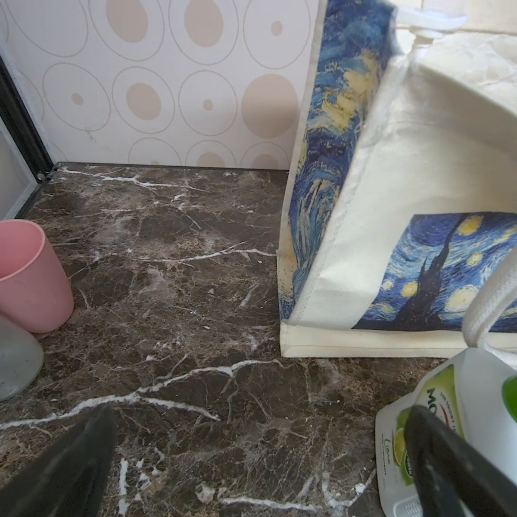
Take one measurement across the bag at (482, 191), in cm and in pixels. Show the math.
Physical size ≈ 24.3 cm
Endpoints: (474, 345), (491, 35)
Apparent size = sqrt((491 - 474)^2 + (345 - 35)^2) = 310 px
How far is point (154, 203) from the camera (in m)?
0.49
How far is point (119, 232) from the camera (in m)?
0.44
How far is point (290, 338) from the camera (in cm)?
33.5
